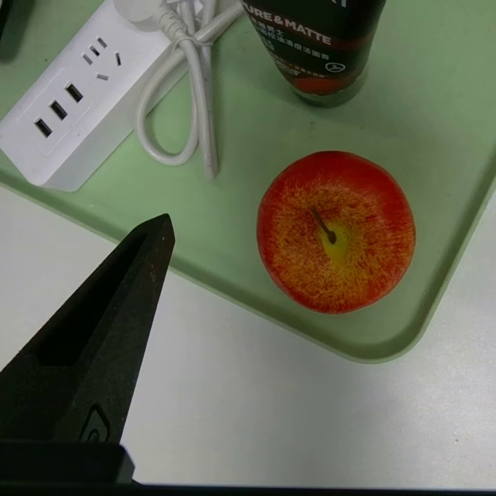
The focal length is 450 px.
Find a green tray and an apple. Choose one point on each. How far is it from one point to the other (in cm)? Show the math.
Green tray: at (463, 54), depth ≈ 25.1 cm
Apple: at (335, 215), depth ≈ 19.9 cm
Gap across the image ≈ 12.2 cm
Depth gap = 25.1 − 19.9 = 5.2 cm
Distance = √(gap across the image² + depth gap²) = √(12.2² + 5.2²) = 13.3 cm
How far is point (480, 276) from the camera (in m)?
0.256
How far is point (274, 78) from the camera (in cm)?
26.8
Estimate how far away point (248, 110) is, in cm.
27.1
